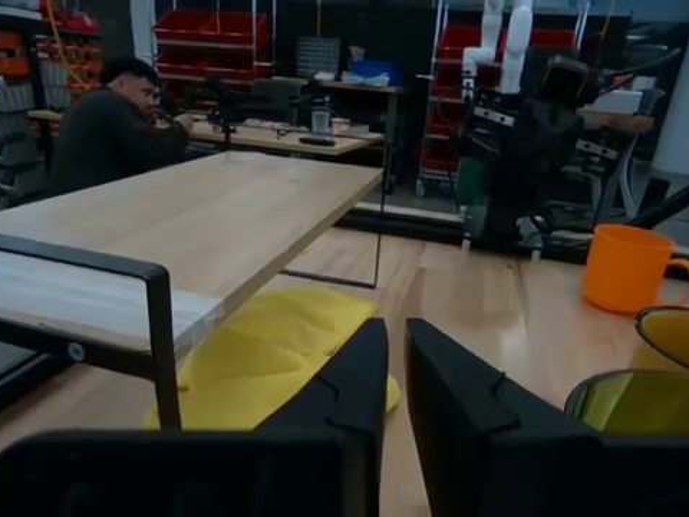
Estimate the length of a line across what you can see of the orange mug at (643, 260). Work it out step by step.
Physical size ≈ 11.0 cm
Edge pixels: (634, 315), (649, 230)
Size in the image = sqrt((649 - 634)^2 + (315 - 230)^2) = 86 px
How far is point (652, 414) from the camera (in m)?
0.29
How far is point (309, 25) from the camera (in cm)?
411.1
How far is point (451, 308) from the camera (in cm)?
55.4
